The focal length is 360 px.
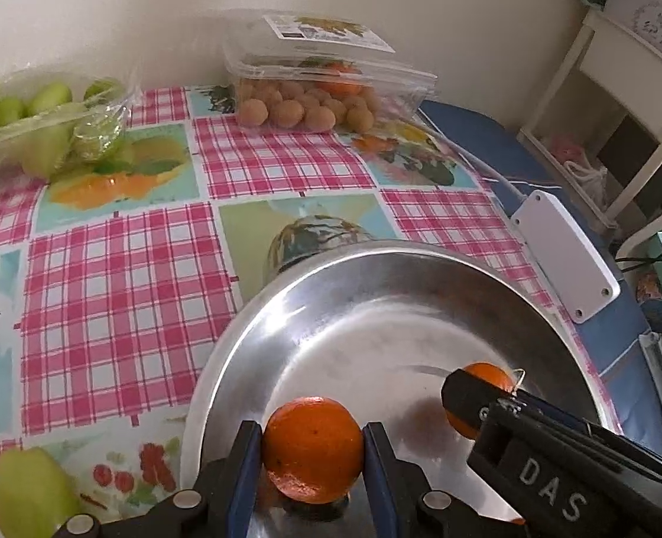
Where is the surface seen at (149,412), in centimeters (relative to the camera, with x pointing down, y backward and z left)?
(6.2, -13.8, 8.1)

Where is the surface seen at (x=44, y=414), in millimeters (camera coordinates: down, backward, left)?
(62, -120, 134)

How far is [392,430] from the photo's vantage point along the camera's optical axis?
165 millimetres

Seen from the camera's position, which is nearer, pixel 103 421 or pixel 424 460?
pixel 103 421

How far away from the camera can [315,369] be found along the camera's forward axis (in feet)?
0.560

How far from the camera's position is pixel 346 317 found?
188 millimetres

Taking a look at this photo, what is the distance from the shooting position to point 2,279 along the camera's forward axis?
15.1 centimetres

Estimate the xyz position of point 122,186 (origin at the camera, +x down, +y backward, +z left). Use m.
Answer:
(-0.062, -0.214, 0.139)

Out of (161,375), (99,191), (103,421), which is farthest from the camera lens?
(99,191)

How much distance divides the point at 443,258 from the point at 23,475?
0.227 m

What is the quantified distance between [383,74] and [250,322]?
230 millimetres

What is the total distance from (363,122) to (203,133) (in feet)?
0.468

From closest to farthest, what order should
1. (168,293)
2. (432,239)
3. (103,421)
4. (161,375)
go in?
(103,421) < (161,375) < (168,293) < (432,239)

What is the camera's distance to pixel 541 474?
0.060 m

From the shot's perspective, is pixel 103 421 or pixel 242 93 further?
pixel 242 93

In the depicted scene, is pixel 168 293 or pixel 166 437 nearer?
pixel 166 437

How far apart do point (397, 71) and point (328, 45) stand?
5.9cm

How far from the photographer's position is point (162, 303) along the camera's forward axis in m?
0.173

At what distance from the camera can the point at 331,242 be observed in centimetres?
22.9

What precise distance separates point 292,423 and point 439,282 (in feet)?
0.440

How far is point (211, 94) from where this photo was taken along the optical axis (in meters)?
0.323

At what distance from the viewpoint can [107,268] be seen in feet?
0.577

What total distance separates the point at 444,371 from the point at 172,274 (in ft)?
0.530
